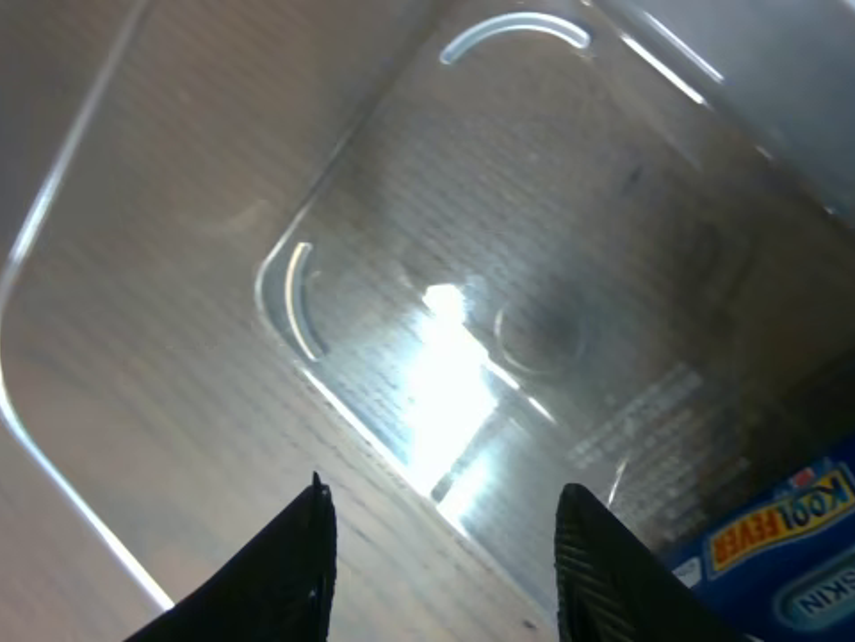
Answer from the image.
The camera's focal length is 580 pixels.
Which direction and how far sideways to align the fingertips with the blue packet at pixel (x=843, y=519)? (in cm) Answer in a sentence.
The arm's lateral step to align the jaws with the blue packet at pixel (x=843, y=519) is 7.1 centimetres to the right.
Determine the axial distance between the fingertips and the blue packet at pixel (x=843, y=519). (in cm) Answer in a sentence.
Depth-wise, along the approach, the blue packet at pixel (x=843, y=519) lies in front of the fingers by 0.7 centimetres.
